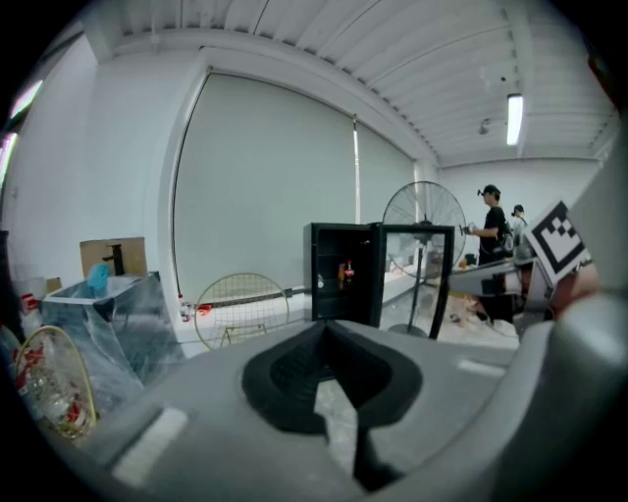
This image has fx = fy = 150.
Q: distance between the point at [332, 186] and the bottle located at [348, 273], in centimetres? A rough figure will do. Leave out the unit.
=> 99
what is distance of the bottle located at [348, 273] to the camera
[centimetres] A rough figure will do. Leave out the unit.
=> 94
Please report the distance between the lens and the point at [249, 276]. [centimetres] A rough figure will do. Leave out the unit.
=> 119
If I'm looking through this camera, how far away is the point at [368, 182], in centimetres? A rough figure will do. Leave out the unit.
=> 179
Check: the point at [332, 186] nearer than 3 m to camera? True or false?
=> True
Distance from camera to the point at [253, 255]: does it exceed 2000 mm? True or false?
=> False
